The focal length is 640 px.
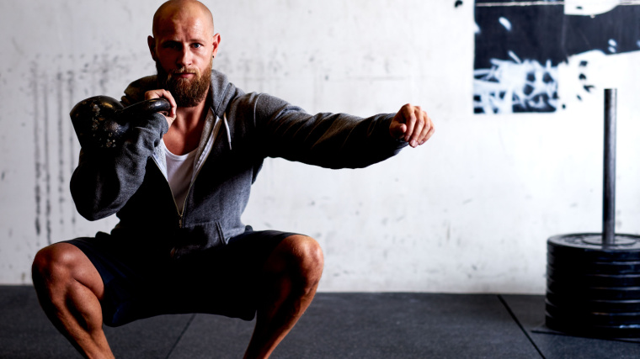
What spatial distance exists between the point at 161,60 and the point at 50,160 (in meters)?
1.65

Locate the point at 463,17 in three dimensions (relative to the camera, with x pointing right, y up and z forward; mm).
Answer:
(742, 839, 3301)

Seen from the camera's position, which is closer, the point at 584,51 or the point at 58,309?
the point at 58,309

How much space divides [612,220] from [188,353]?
1.89 metres

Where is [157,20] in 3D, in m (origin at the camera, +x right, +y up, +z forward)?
(-0.54, 0.54, 2.15)

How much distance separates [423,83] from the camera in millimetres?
3352

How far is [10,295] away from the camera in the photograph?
131 inches

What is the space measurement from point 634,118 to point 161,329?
2.56 m

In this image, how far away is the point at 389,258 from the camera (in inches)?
136

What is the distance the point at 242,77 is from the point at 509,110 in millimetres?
1409

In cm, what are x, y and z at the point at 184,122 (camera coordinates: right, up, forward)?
(-47, 20, 220)

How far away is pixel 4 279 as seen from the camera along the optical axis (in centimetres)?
353

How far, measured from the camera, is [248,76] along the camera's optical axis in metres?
3.38

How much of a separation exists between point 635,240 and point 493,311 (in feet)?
2.37

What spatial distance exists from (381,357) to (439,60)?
63.6 inches

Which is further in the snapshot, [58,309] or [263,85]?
[263,85]

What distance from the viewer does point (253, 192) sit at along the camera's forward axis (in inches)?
136

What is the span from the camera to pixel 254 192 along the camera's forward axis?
3453mm

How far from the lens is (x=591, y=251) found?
2684 mm

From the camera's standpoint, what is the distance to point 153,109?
1899 millimetres

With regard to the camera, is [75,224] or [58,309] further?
[75,224]
